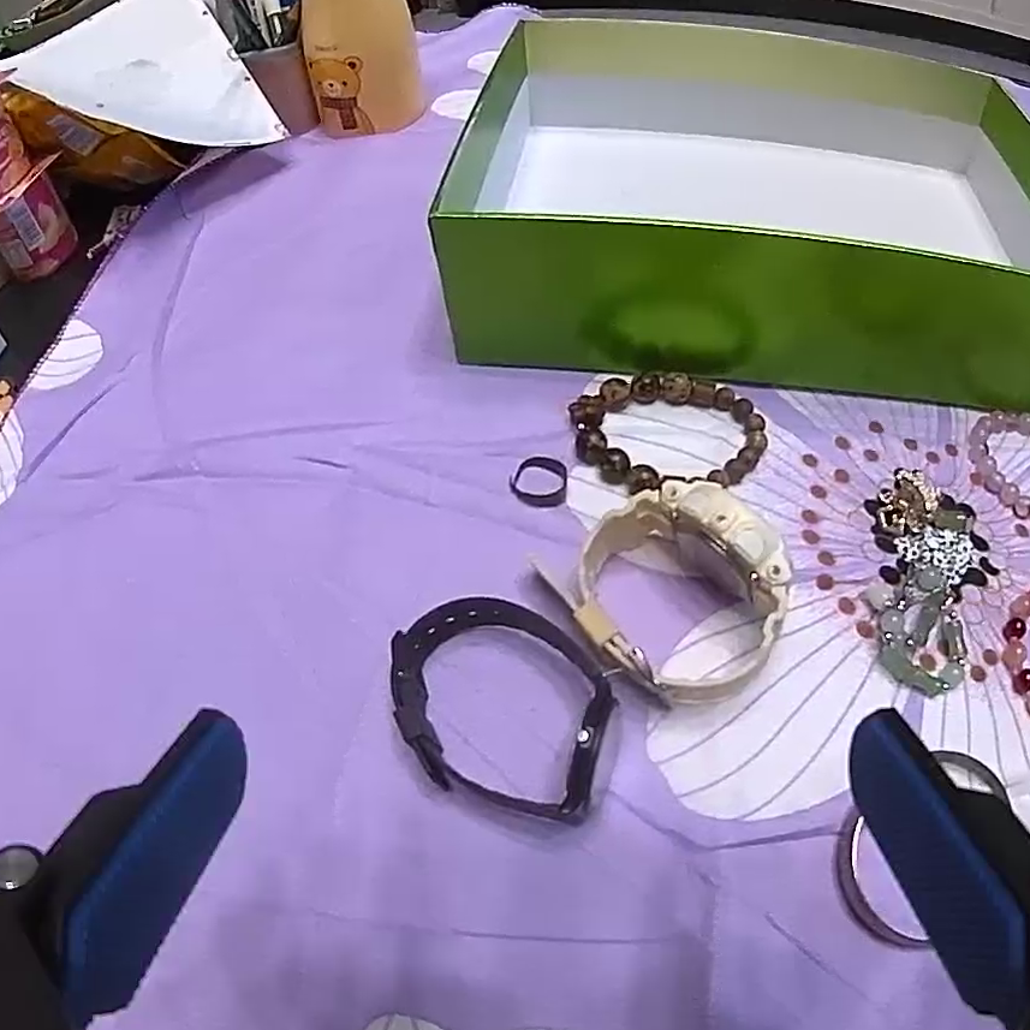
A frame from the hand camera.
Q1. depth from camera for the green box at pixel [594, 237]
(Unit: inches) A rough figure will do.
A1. Around 9 in

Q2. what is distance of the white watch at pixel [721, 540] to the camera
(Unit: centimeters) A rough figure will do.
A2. Around 20 cm

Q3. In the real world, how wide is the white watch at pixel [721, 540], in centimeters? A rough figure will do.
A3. Around 6 cm

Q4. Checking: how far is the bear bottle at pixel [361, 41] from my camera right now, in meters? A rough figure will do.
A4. Around 0.36 m

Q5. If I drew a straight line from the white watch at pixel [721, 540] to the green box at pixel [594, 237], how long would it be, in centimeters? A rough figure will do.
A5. Around 11 cm

